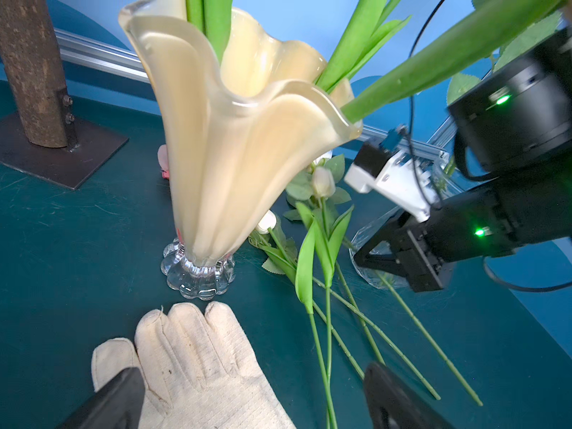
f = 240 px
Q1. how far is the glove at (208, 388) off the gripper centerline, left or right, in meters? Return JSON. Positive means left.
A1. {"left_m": 0.042}

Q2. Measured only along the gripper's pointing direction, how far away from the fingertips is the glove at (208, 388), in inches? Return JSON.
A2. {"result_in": 2.7}

